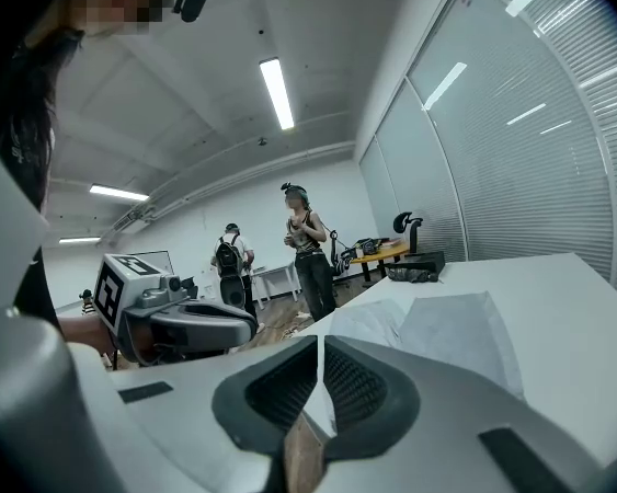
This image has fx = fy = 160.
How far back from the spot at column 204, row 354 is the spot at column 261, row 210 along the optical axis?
roughly 3.14 m

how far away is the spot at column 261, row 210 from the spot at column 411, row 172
roughly 2.71 m

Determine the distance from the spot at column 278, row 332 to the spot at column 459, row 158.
roughly 2.49 m

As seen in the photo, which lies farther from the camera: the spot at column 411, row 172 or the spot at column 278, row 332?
the spot at column 278, row 332

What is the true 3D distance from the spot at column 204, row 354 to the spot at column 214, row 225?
roughly 3.82 m

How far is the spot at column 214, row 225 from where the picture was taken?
roughly 3.39 m

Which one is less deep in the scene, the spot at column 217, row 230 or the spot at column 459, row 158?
the spot at column 459, row 158

